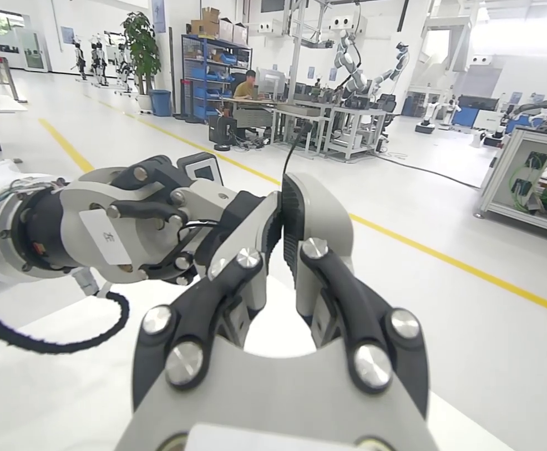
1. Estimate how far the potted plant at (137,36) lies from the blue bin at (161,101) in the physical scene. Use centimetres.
approx. 120.5 cm
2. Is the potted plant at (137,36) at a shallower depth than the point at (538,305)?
no
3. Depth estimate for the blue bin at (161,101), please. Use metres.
approx. 4.756 m
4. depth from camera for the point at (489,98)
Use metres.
approx. 5.118 m
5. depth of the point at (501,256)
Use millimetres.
approx. 2005 mm
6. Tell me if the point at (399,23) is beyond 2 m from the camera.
yes
